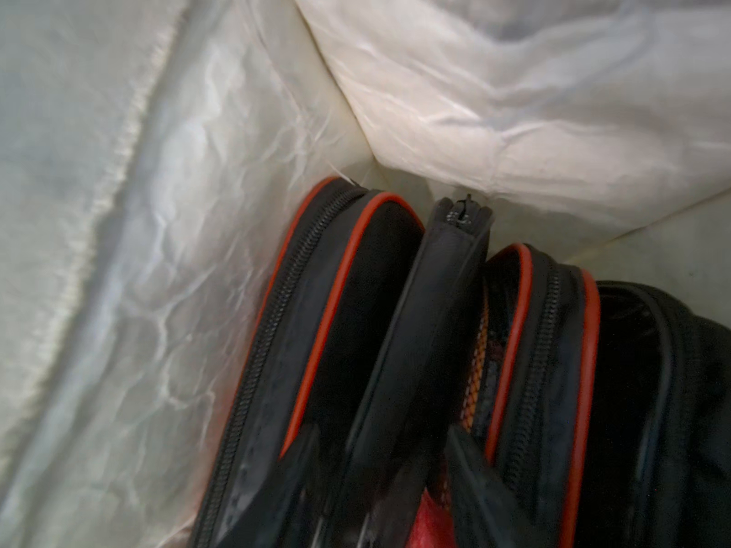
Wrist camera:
Of point <315, 452> and point <608, 193>, the one nearer the lens is point <315, 452>.
The camera sees point <595, 55> at a depth of 7.0 cm.
Point <595, 55> and point <291, 224> sit about 10.0 cm from each other.
The camera's distance to point <21, 524> comes out to 6.5 cm.
The distance from point <608, 193> to point <21, 524> is 18.1 cm.
Between point <645, 210> and point <307, 429>, the one closer to the camera is point <307, 429>.
The z-distance from the camera to point <291, 224> is 11.8 cm.
